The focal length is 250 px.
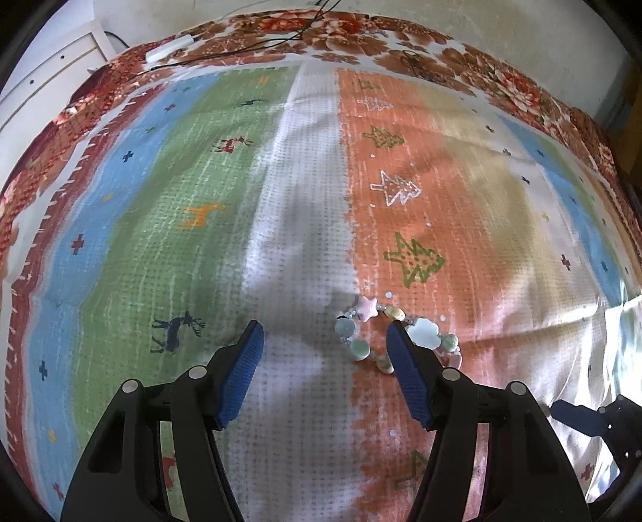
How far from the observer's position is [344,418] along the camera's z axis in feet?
0.34

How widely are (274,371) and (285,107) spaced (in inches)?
9.76

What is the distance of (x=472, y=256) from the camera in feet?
0.51

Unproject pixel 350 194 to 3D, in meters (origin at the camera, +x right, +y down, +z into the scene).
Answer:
(0.018, -0.051, 0.170)

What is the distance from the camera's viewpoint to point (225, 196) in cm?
15.9

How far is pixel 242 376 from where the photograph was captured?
85 mm

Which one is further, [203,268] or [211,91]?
[211,91]

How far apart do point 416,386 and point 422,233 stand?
113 millimetres

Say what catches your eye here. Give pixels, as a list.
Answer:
- pastel beaded bracelet (363,327)

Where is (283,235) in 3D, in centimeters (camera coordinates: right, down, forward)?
(-2.5, -1.8, 14.8)

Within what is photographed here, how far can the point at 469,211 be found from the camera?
0.18 meters

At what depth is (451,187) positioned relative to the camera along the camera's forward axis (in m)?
0.19

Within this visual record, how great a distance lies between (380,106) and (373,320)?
0.812 ft

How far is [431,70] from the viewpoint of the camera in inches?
14.64

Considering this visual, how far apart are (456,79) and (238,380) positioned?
24.85 inches

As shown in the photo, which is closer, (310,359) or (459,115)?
(310,359)

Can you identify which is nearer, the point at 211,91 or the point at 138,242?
the point at 138,242

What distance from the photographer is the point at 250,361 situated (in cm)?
9.5
